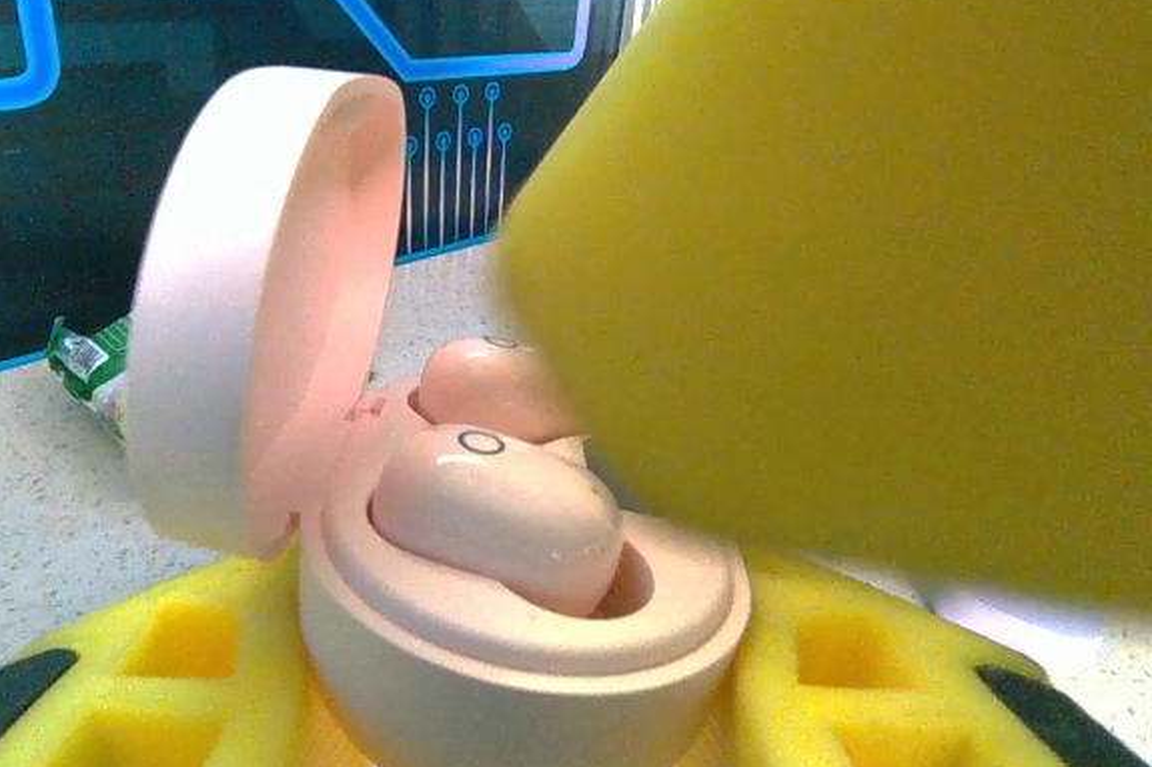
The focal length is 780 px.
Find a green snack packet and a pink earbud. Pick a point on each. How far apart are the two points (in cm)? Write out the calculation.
Green snack packet: at (91, 363), depth ≈ 38.7 cm
Pink earbud: at (477, 501), depth ≈ 5.9 cm
Difference across the image ≈ 20.8 cm
Depth difference = 38.7 - 5.9 = 32.8 cm
Distance = sqrt(difference across the image^2 + depth difference^2) = sqrt(20.8^2 + 32.8^2) = 38.8 cm
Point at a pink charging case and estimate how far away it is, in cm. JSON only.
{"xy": [485, 653], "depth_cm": 5.2}
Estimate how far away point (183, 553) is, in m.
0.329
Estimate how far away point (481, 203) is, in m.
0.738
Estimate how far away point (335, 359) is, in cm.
8.5
